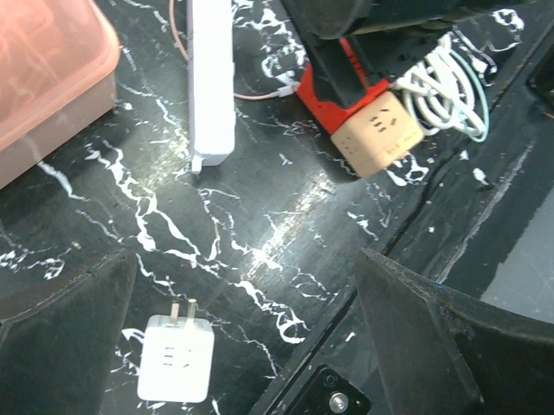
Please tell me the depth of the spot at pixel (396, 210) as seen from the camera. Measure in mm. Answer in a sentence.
The depth of the spot at pixel (396, 210) is 420 mm.
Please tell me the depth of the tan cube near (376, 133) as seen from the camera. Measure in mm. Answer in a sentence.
The depth of the tan cube near (376, 133) is 352 mm.
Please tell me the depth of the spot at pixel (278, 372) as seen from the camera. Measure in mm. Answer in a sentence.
The depth of the spot at pixel (278, 372) is 374 mm.
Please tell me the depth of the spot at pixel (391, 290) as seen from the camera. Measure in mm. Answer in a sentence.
The depth of the spot at pixel (391, 290) is 115 mm.
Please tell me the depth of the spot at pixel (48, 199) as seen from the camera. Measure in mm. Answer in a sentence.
The depth of the spot at pixel (48, 199) is 328 mm.
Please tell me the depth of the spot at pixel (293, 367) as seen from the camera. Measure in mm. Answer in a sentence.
The depth of the spot at pixel (293, 367) is 379 mm.
